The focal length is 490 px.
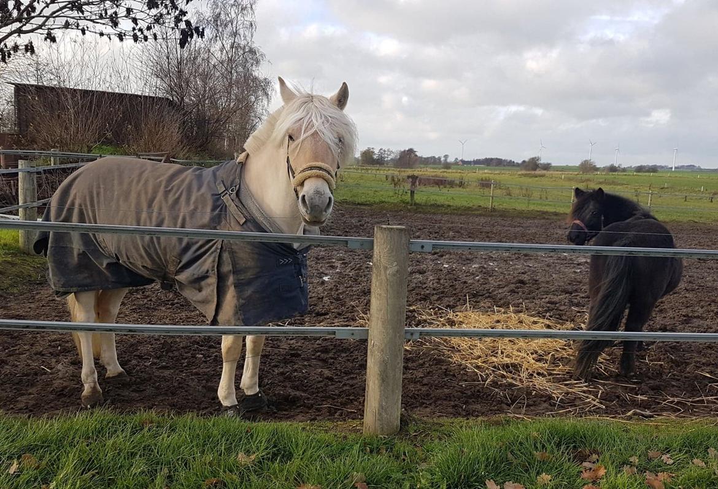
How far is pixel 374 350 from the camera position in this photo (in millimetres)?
2615

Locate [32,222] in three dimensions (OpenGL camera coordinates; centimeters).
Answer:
(-156, 10, -235)

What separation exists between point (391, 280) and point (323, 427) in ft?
3.24

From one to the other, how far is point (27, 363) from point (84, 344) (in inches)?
33.5

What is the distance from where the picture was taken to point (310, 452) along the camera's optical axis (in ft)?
7.81

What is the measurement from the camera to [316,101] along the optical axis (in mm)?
2957

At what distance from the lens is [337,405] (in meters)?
3.36

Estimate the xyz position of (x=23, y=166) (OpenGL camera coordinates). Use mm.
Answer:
(-5069, 1181, -7395)

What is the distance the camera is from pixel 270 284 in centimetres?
290

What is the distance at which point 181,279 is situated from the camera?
3.04 meters

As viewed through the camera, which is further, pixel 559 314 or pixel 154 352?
pixel 559 314

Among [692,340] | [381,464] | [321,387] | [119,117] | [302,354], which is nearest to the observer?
[381,464]

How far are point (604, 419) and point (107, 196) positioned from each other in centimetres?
360

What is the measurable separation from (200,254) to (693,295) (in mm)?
6869

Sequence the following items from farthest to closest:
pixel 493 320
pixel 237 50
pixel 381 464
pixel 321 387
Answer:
pixel 237 50
pixel 493 320
pixel 321 387
pixel 381 464

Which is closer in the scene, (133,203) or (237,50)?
(133,203)

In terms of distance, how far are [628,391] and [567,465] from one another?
6.23 feet

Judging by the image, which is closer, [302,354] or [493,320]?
[302,354]

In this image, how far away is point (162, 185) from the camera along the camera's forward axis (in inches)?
128

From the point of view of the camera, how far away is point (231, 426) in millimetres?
2555

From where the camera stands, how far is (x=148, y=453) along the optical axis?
7.60ft

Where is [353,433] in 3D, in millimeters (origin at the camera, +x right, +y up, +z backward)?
(-32, -1051, -2729)

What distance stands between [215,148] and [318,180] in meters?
18.1
